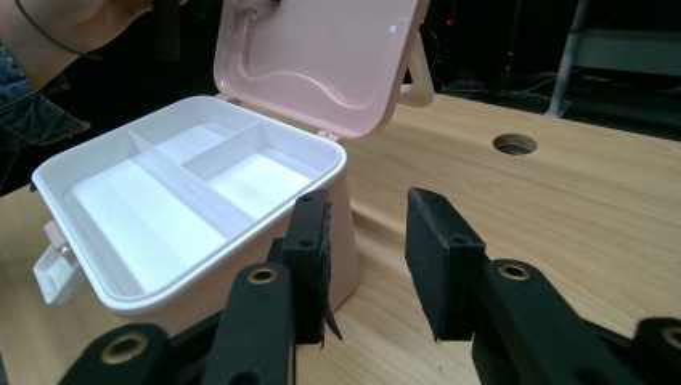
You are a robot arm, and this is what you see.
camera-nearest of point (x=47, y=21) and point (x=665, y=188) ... point (x=47, y=21)
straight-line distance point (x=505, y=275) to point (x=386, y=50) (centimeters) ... 22.2
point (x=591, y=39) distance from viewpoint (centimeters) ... 139.6
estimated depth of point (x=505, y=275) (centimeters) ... 6.7
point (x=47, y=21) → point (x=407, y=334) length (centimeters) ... 36.3
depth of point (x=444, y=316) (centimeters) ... 7.6
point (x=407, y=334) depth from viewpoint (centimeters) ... 26.4
